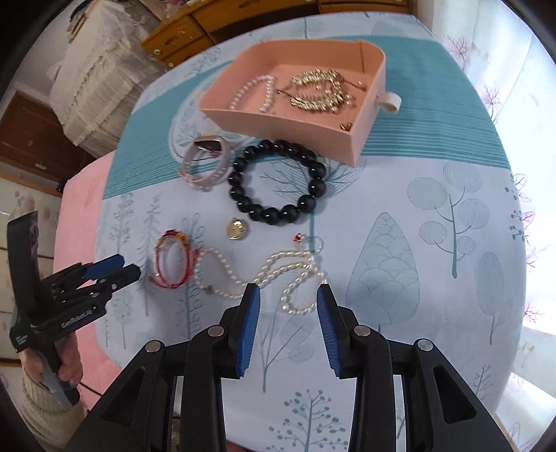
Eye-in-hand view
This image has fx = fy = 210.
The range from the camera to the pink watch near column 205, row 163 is 10.9 inches.
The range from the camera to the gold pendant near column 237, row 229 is 9.5 inches.
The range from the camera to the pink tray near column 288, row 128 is 7.5 inches.
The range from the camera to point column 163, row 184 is 12.0 inches.
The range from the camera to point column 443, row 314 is 6.3 inches.
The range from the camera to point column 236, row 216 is 9.8 inches.
